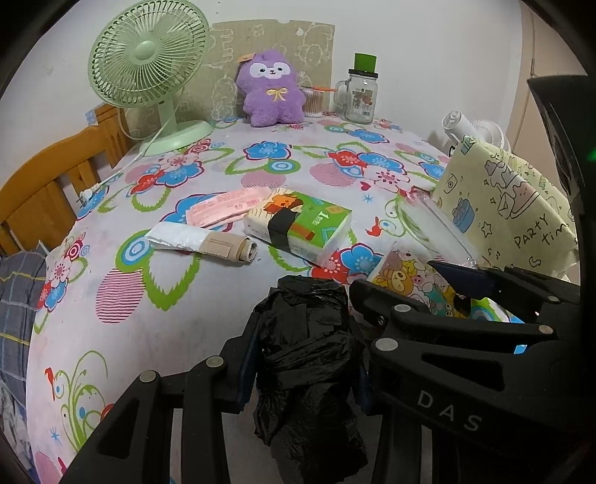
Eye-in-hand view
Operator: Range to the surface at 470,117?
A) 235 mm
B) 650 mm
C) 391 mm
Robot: B)
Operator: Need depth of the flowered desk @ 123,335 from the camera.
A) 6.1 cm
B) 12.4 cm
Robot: B)
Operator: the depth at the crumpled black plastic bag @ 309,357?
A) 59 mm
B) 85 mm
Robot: B)
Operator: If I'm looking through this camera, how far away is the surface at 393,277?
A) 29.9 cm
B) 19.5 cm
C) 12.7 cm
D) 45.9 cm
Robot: C)
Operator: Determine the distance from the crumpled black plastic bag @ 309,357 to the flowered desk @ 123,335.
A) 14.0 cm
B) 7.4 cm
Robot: A)
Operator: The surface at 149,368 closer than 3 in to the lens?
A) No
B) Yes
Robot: A)
